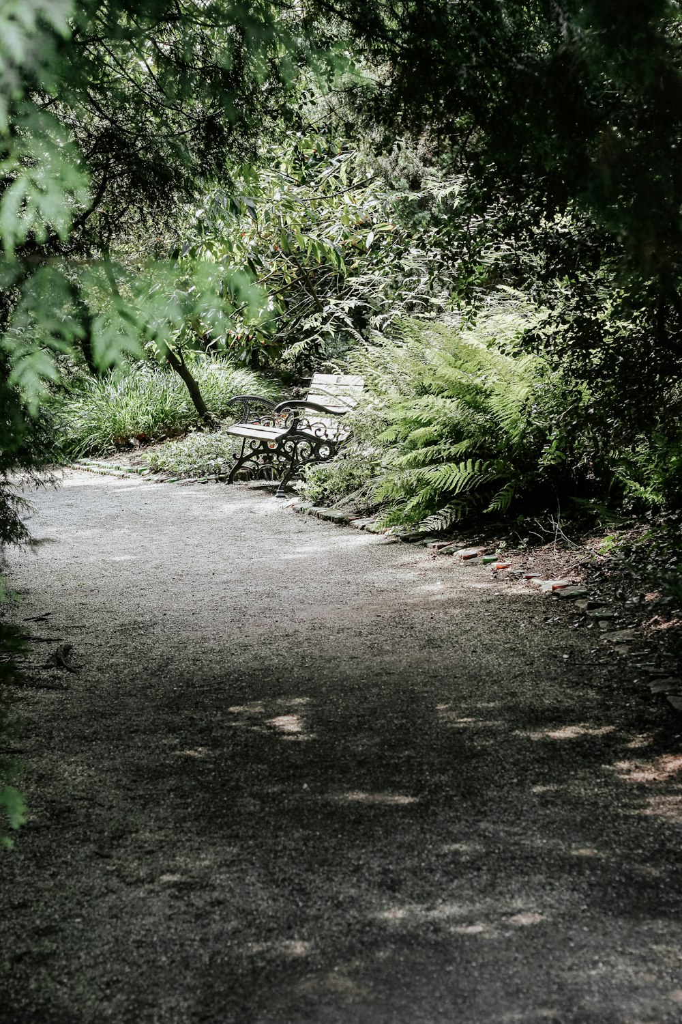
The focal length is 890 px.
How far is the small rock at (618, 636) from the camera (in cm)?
482.0
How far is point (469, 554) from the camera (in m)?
6.812
